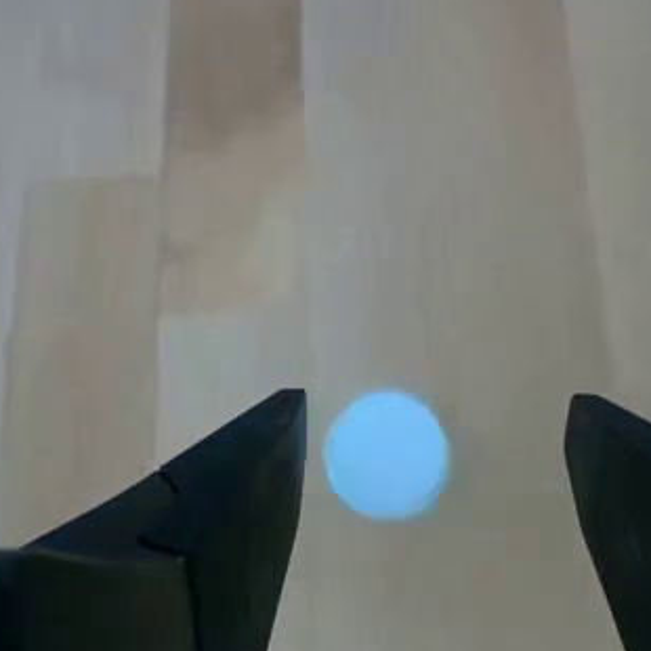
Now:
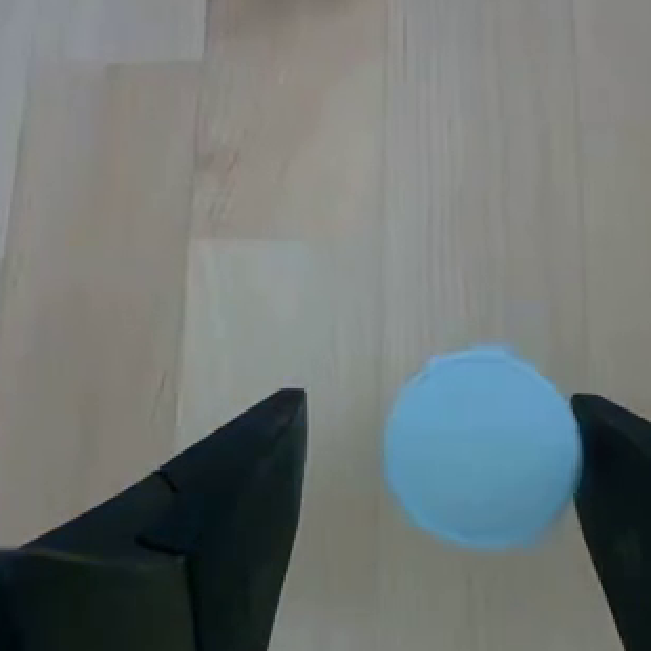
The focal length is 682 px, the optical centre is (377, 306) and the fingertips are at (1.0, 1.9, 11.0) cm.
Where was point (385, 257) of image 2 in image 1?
[308, 322]
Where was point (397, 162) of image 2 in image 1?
[314, 249]
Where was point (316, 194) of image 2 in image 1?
[254, 275]
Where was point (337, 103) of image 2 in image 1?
[267, 205]
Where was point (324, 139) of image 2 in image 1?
[258, 233]
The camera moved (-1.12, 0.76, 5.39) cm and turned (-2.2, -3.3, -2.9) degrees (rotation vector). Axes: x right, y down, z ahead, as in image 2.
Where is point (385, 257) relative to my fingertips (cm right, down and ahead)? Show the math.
Same point in image 1: (308, 322)
Lens distortion: small
With the camera's turn undone = (308, 322) rotated by (2.2, 3.3, 2.9) degrees = (347, 293)
Shift in x = 347 - 385 = -38 px
Pixels from centre = 347 - 377 = -30 px
Depth = (focal length · move right - pixels from centre · move ahead) / shift = (682 · (-1.12) - (-30) · 5.39) / (-38) = (-763.84 - (-161.7)) / (-38) = -602.14 / (-38) = 15.8 cm
Right of the camera = (x - centre x) · depth / focal length = (385 - 377) · 15.8 / 682 = 0.2 cm
Down from the camera = (y - centre y) · depth / focal length = (257 - 306) · 15.8 / 682 = -1.1 cm
From the fingertips = (right, down, depth) - fingertips = (0.2, -1.1, 15.8) - (1.0, 1.9, 11.0) = (-0.8, -3.0, 4.8) cm
Between the fingers? no
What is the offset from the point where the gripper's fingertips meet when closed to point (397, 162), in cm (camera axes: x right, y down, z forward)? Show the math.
Same point in image 1: (314, 249)
Lens distortion: small
With the camera's turn undone = (314, 249) rotated by (2.2, 3.3, 2.9) degrees = (357, 221)
Shift in y = 221 - 162 = 59 px
Pixels from centre = 221 - 306 = -85 px
Depth = (focal length · move down - pixels from centre · move ahead) / shift = (682 · 0.76 - (-85) · 5.39) / 59 = (518.32 - (-458.15)) / 59 = 976.47 / 59 = 16.6 cm
Right of the camera = (x - centre x) · depth / focal length = (397 - 377) · 16.6 / 682 = 0.5 cm
Down from the camera = (y - centre y) · depth / focal length = (162 - 306) · 16.6 / 682 = -3.5 cm
From the fingertips = (right, down, depth) - fingertips = (0.5, -3.5, 16.6) - (1.0, 1.9, 11.0) = (-0.5, -5.4, 5.6) cm
Between the fingers? no
